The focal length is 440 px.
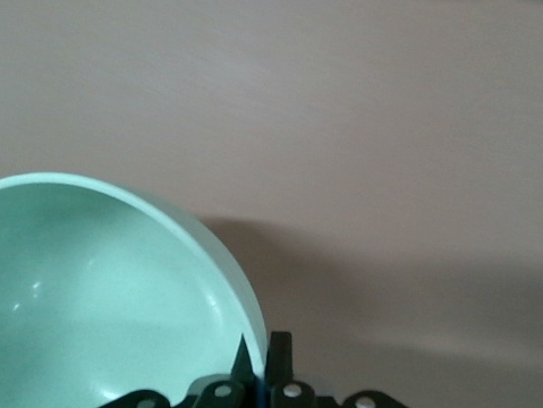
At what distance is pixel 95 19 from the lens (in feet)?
0.763

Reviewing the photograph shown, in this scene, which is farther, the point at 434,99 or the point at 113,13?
the point at 113,13

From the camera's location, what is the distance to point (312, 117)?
0.697 ft

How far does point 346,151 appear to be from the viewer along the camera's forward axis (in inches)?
8.26

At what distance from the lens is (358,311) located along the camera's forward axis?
8.39 inches

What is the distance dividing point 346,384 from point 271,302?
5.5 cm

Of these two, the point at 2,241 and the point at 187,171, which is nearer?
the point at 2,241

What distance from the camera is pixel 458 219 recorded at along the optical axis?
20.1cm

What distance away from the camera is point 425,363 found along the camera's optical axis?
0.683 feet

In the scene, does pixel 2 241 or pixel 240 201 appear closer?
pixel 2 241

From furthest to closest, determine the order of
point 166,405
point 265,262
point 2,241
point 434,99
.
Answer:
point 265,262
point 434,99
point 2,241
point 166,405

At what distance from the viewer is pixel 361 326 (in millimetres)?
213

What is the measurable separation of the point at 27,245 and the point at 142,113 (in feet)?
0.306

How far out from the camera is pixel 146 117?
23.0 centimetres

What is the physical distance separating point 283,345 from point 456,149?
0.122m

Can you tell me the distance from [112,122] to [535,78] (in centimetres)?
20.8

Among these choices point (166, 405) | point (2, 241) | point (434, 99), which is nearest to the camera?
point (166, 405)

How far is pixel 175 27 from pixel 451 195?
160 mm

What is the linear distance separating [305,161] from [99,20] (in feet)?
0.431

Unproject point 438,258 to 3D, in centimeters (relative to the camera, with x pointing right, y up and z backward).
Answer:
(7.9, -2.6, -20.4)

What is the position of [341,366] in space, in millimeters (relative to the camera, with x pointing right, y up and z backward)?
(35, -81, -217)

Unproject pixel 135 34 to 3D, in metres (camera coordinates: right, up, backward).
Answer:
(-0.070, 0.087, -0.229)

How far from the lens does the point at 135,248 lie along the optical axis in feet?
0.588
